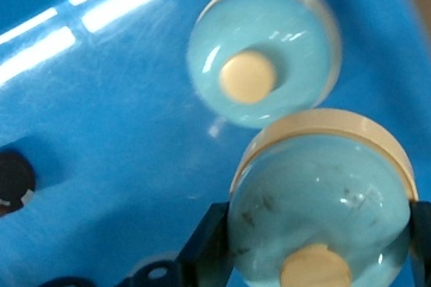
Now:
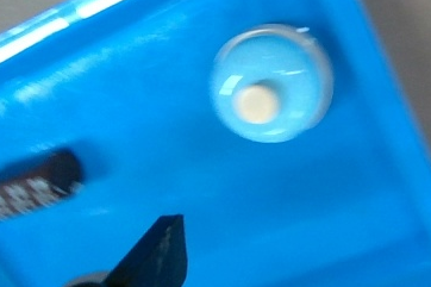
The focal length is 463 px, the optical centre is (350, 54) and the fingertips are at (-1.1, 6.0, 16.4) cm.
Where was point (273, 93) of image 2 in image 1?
[267, 63]
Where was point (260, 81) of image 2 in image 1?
[250, 47]
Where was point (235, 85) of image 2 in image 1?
[219, 55]
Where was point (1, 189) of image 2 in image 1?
out of view
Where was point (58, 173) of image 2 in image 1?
[2, 181]
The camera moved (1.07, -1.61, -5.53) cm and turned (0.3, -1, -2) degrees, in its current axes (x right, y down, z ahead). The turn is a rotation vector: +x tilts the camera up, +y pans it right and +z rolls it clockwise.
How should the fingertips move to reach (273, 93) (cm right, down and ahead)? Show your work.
Same point in image 1: (267, 63)
Lens distortion: small
Corrected for the turn = (267, 63) rotated by (-0.3, 1, 2) degrees = (275, 63)
Disparity in y = 63 − 93 = -30 px
Pixels from centre = 63 − 54 = 9 px
Depth = (focal length × move down − pixels from centre × move ahead) / disparity = (463 × (-1.61) − 9 × (-5.53)) / (-30) = (-745.43 − (-49.77)) / (-30) = -695.66 / (-30) = 23.2 cm
Right of the camera = (x − centre x) × depth / focal length = (273 − 350) × 23.2 / 463 = -3.9 cm
Down from the camera = (y − centre y) × depth / focal length = (93 − 54) × 23.2 / 463 = 2.0 cm
Offset = (right, down, depth) − fingertips = (-3.9, 2.0, 23.2) − (-1.1, 6.0, 16.4) = (-2.8, -4.0, 6.8) cm
If I closed now, would that point be between the fingertips? no
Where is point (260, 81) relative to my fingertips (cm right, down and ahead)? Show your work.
Same point in image 1: (250, 47)
Lens distortion: small
Corrected for the turn = (250, 47) rotated by (-0.3, 1, 2) degrees = (259, 46)
Disparity in y = 46 − 81 = -35 px
Pixels from centre = 46 − 54 = -8 px
Depth = (focal length × move down − pixels from centre × move ahead) / disparity = (463 × (-1.61) − (-8) × (-5.53)) / (-35) = (-745.43 − 44.24) / (-35) = -789.67 / (-35) = 22.6 cm
Right of the camera = (x − centre x) × depth / focal length = (260 − 350) × 22.6 / 463 = -4.4 cm
Down from the camera = (y − centre y) × depth / focal length = (81 − 54) × 22.6 / 463 = 1.3 cm
Offset = (right, down, depth) − fingertips = (-4.4, 1.3, 22.6) − (-1.1, 6.0, 16.4) = (-3.3, -4.7, 6.2) cm
If I closed now, would that point be between the fingertips? no
